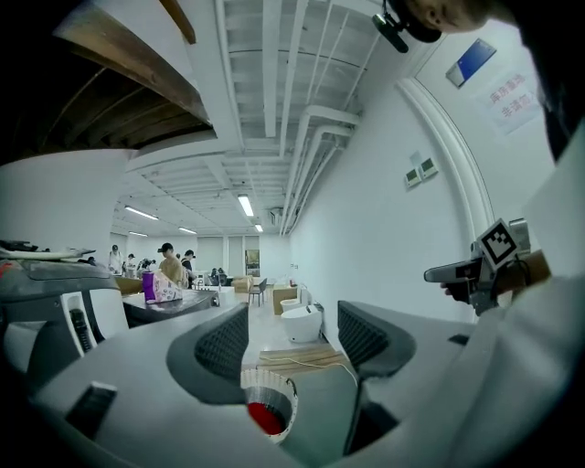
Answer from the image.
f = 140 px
1. Taking the spot at pixel (341, 234) as the reference, how far behind it is the spot at pixel (178, 191) in depth (metres)? Round it. Just the number.
1.0
2. the depth at the spot at pixel (251, 324) (metres)? Round it. Just the number.
2.6
3. How much further away from here is the spot at pixel (274, 326) than the spot at pixel (334, 231) (metres)? Round it. Just the number.
0.8
4. What's the 3D distance the spot at pixel (178, 191) to the spot at pixel (274, 326) (metres)? Round it. Just the number.
3.6
5. Tell me how far into the scene the spot at pixel (276, 320) sits, measured from the camera. (in metres) Round it. Just the number.
2.8
